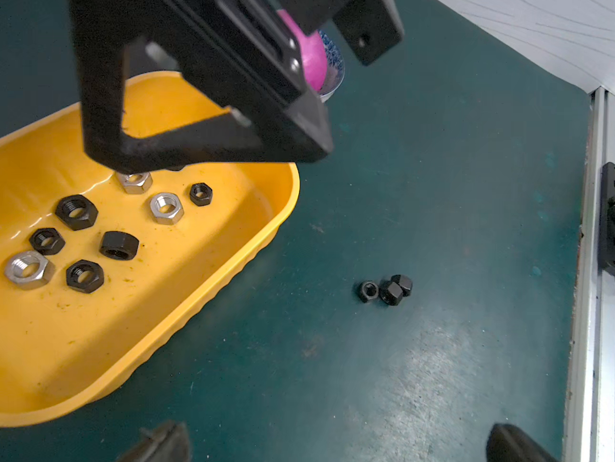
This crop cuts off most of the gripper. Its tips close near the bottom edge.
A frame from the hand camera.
Prompt: Is the gap between the fingertips and the yellow-orange storage box near column 8, row 341 smaller than 640 millimetres?
Response: yep

